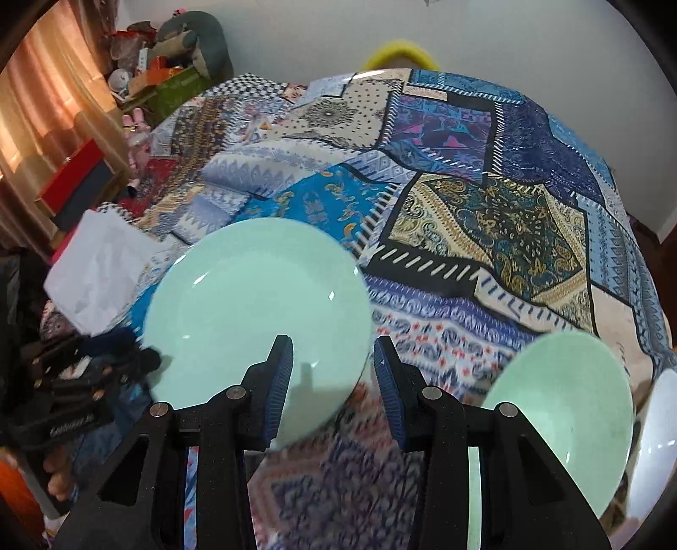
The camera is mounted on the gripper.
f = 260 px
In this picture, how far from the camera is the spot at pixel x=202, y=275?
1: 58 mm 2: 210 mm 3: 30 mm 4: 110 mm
2: 210 mm
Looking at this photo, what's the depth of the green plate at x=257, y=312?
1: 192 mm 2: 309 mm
1: 192 mm
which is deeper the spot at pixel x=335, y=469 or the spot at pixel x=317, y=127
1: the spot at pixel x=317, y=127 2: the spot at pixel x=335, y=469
1: the spot at pixel x=317, y=127
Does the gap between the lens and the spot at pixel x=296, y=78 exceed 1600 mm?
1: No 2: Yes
1: No
